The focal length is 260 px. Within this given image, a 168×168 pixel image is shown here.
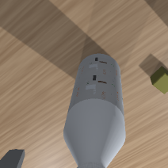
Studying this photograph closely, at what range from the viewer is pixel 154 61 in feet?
1.297

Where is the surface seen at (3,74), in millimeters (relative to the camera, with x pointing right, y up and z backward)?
(-131, 17, -430)

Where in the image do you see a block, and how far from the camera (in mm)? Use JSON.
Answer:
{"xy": [162, 80], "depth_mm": 381}

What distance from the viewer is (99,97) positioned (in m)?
0.290

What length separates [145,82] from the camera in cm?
41.5

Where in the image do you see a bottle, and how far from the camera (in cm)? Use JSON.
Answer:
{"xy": [95, 123], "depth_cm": 26.0}

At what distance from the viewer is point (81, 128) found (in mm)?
261

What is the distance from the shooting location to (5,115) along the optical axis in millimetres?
472

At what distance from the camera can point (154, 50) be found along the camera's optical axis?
387 millimetres

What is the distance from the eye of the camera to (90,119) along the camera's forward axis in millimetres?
263

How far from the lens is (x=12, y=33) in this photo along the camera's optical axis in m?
0.393
